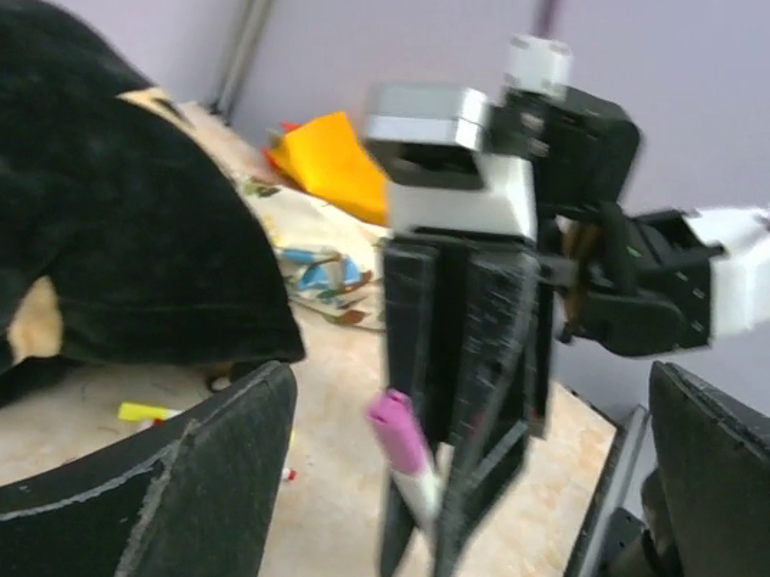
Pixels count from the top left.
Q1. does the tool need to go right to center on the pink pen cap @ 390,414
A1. No.

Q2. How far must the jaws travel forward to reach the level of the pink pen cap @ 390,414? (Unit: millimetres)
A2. Around 13 mm.

